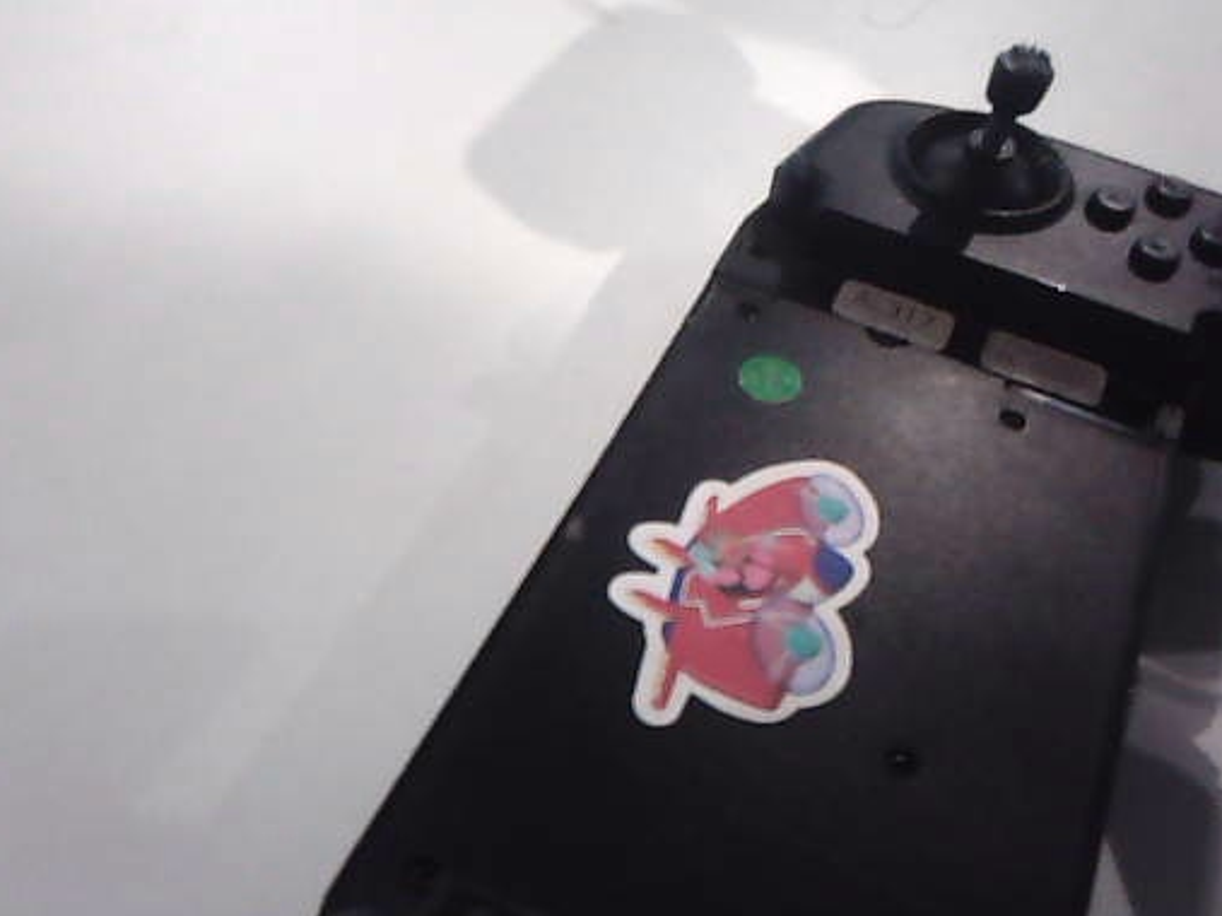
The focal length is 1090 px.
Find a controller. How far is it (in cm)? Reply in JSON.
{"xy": [745, 815], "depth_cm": 12.7}
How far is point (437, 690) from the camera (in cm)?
16.1
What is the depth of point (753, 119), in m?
0.25
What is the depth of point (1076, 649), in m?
0.15
